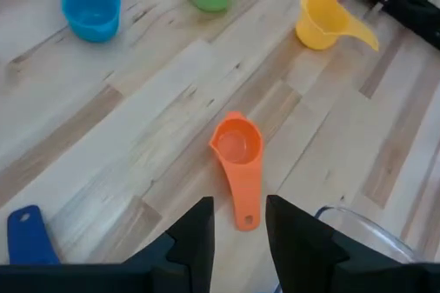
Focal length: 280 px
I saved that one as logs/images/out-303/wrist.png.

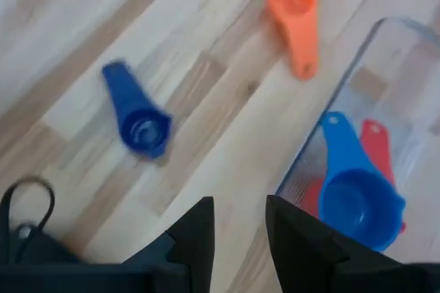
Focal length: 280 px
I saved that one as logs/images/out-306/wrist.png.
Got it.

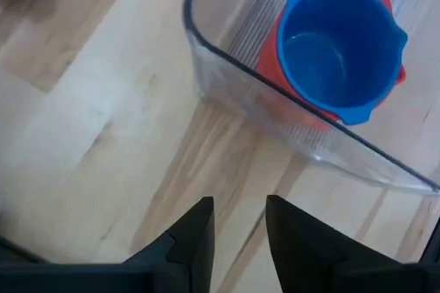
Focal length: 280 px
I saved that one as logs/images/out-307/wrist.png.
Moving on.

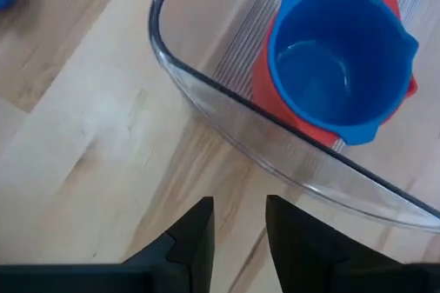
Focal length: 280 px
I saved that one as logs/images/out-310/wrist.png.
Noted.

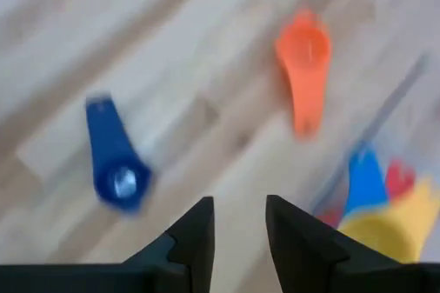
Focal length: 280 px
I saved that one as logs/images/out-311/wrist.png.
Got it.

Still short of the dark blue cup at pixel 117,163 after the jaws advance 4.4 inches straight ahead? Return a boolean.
true
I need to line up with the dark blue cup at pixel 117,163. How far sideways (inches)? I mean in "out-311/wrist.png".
left 4.3 inches
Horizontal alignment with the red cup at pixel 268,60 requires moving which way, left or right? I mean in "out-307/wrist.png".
right
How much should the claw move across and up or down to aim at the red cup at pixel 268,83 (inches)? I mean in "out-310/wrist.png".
right 0.8 inches and up 1.6 inches
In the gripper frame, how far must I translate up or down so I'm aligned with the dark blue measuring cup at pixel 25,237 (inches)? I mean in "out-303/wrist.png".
down 4.1 inches
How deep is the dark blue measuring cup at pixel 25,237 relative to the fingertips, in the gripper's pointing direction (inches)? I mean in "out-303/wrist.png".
4.9 inches
